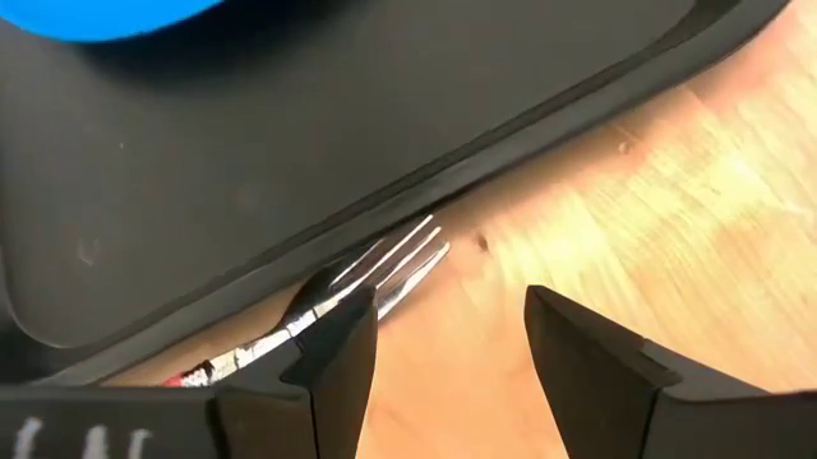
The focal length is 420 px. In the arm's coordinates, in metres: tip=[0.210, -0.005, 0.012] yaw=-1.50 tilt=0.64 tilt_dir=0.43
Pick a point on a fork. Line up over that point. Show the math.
Fork: pixel (389, 265)
Going straight down, the gripper lands at: (461, 312)
Gap right in the image ≈ -0.022 m
Gap up in the image ≈ 0.016 m
Image right, in the arm's axes = (cos(yaw), sin(yaw)) = (cos(-1.50), sin(-1.50)) = (0.071, -0.997)
Image up, in the arm's axes = (-sin(yaw), cos(yaw)) = (0.997, 0.071)
Move = gap right * image right + gap up * image up = -0.022 * (0.071, -0.997) + 0.016 * (0.997, 0.071) = (0.014, 0.023) m
New position = tip + move = (0.210, -0.005) + (0.014, 0.023) = (0.224, 0.018) m
Distance to move = sqrt(0.014^2 + 0.023^2) = 0.027 m
Already lined up (within 0.02 m)? 0.027 >= 0.02, so no
